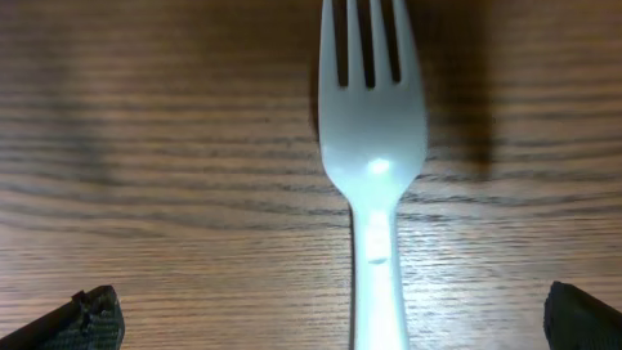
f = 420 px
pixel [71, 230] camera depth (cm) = 12.3
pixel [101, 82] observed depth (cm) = 10.5
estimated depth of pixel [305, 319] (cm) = 13.6
